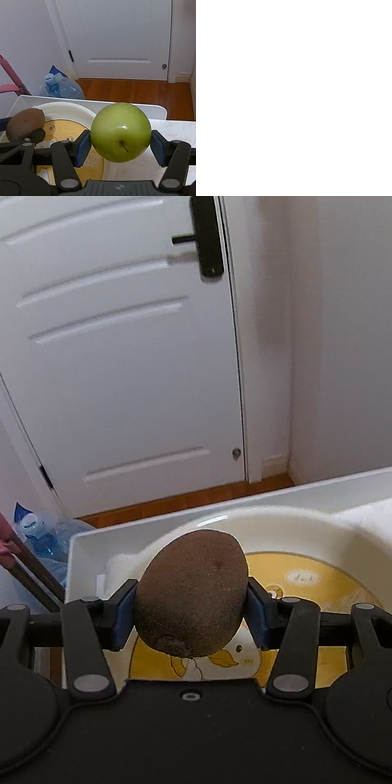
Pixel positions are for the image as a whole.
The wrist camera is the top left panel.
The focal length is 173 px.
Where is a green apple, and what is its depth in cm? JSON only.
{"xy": [120, 132], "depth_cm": 11.5}
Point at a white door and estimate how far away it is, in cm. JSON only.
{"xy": [117, 20], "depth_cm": 104.8}
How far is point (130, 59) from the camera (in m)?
1.272
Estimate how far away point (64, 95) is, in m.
0.842
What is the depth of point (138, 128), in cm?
11.8
